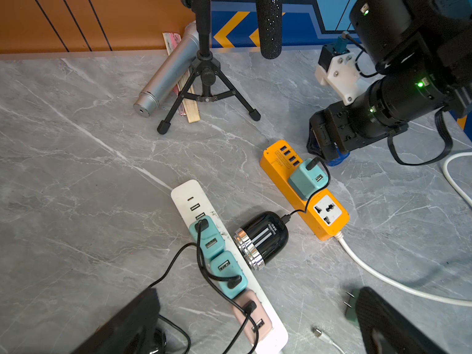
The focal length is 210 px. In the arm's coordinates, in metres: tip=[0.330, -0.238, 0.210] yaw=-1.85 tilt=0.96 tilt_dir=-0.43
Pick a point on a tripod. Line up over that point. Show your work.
Tripod: at (205, 64)
Spot straight below the gripper: (233, 296)
Gap right in the image ≈ -0.057 m
Gap up in the image ≈ 0.282 m
Image right, in the arm's axes = (cos(yaw), sin(yaw)) = (cos(-1.85), sin(-1.85)) = (-0.276, -0.961)
Image up, in the arm's axes = (-sin(yaw), cos(yaw)) = (0.961, -0.276)
Move = gap right · image right + gap up · image up = -0.057 · (-0.276, -0.961) + 0.282 · (0.961, -0.276) = (0.287, -0.023) m
Goal = tip + move = (0.330, -0.238) + (0.287, -0.023) = (0.617, -0.261) m
Distance to move = √(0.287² + (-0.023)²) = 0.288 m
Lined up before the move (within 0.02 m)? 0.288 ≥ 0.02, so no
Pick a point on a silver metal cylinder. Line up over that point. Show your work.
Silver metal cylinder: at (154, 94)
Spot straight below the gripper: (233, 296)
Gap right in the image ≈ -0.133 m
Gap up in the image ≈ 0.259 m
Image right, in the arm's axes = (cos(yaw), sin(yaw)) = (cos(-1.85), sin(-1.85)) = (-0.276, -0.961)
Image up, in the arm's axes = (-sin(yaw), cos(yaw)) = (0.961, -0.276)
Move = gap right · image right + gap up · image up = -0.133 · (-0.276, -0.961) + 0.259 · (0.961, -0.276) = (0.286, 0.056) m
Goal = tip + move = (0.330, -0.238) + (0.286, 0.056) = (0.616, -0.182) m
Distance to move = √(0.286² + 0.056²) = 0.291 m
Lined up before the move (within 0.02 m)? 0.291 ≥ 0.02, so no
